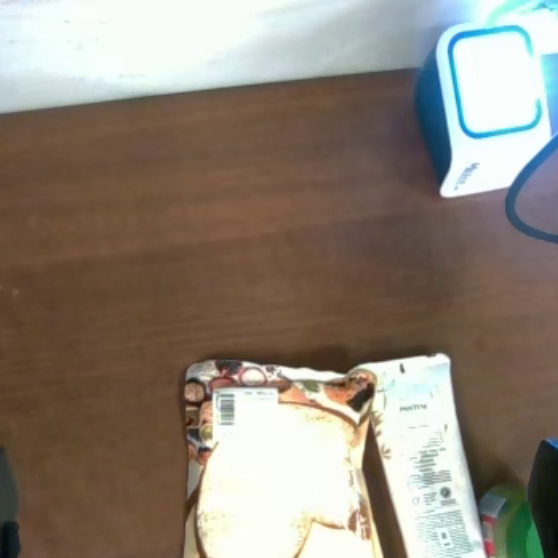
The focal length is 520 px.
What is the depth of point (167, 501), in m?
0.393
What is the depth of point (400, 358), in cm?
43.4
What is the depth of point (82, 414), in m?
0.406
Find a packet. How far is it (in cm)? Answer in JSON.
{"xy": [277, 418], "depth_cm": 39.2}
